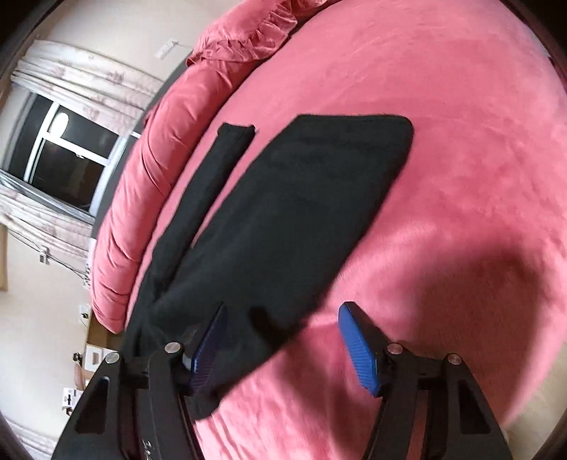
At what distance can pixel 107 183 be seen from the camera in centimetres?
134.5

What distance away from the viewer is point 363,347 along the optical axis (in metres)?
0.071

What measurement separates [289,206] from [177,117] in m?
0.601

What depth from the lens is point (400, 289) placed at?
0.092m

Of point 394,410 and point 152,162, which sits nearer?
point 394,410

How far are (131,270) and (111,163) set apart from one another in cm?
156.1

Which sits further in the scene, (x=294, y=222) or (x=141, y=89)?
(x=141, y=89)

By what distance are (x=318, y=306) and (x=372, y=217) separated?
6.1cm

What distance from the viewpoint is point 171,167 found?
56.3 cm

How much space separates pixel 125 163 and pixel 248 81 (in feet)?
4.987

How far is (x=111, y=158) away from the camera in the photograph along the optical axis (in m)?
1.424

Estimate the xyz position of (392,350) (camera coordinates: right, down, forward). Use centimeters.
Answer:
(4.0, 3.7, 6.4)

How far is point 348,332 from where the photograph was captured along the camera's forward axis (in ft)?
0.287

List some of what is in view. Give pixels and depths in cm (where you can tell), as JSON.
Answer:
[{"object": "rolled pink quilt", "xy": [160, 159], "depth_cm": 54.1}, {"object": "narrow leg strip", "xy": [213, 184]}, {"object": "pink cover", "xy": [461, 176]}, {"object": "pants", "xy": [283, 212], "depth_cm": 15.6}]

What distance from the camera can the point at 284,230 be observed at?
150 mm

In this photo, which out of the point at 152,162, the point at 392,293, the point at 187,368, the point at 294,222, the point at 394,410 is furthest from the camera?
the point at 152,162

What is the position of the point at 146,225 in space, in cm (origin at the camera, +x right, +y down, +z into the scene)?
(-43.0, -6.7, 60.3)

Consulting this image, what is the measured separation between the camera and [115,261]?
1.984 ft
